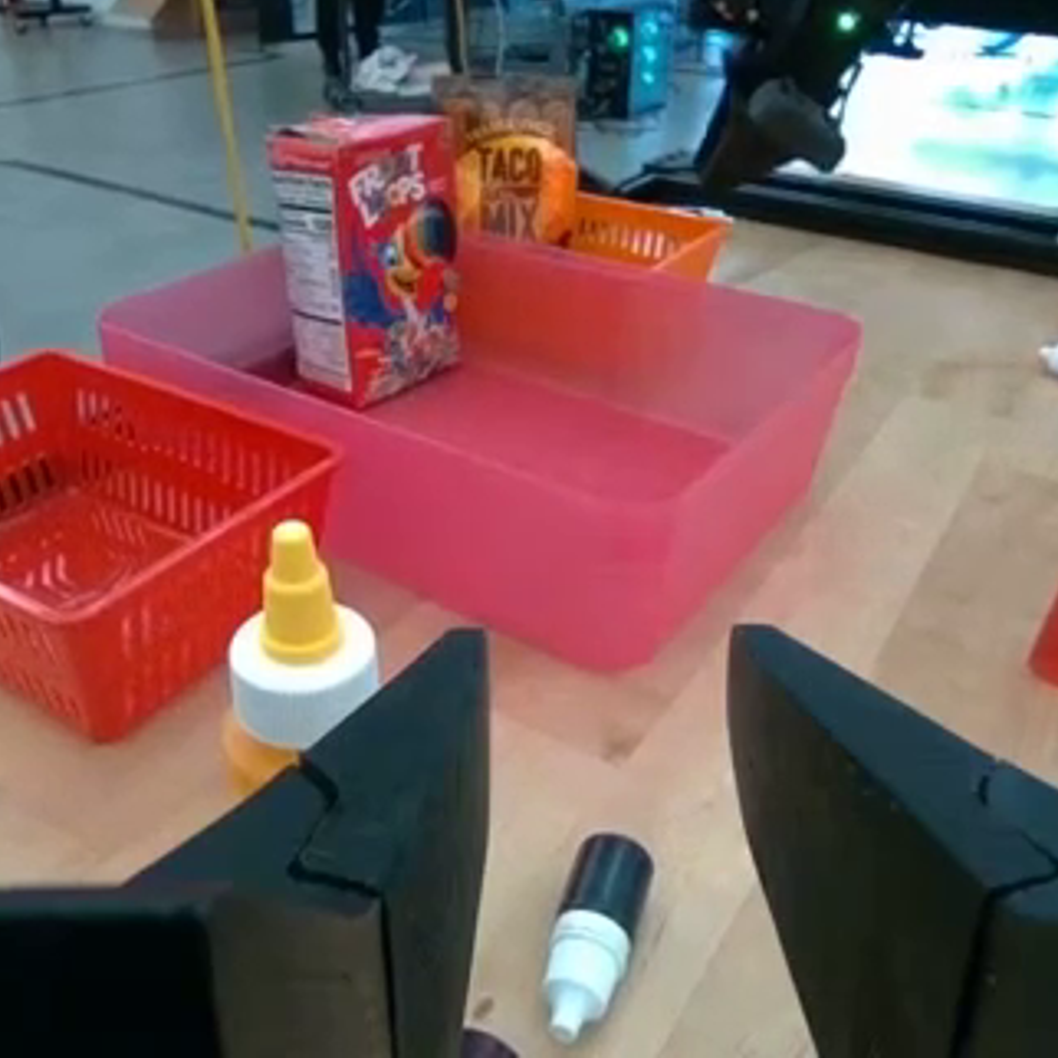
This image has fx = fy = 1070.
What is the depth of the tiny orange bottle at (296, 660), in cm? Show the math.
True size ~ 2.7 cm
Opposite edges: (230, 653), (377, 670)
Size in pixels = sqrt((377 - 230)**2 + (670 - 653)**2) = 148 px
Distance from the camera = focal length * true size / size in pixels = 1070 * 2.7 / 148 = 19.5 cm
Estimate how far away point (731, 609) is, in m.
0.366
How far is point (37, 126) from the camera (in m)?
4.318
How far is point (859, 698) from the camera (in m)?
0.086
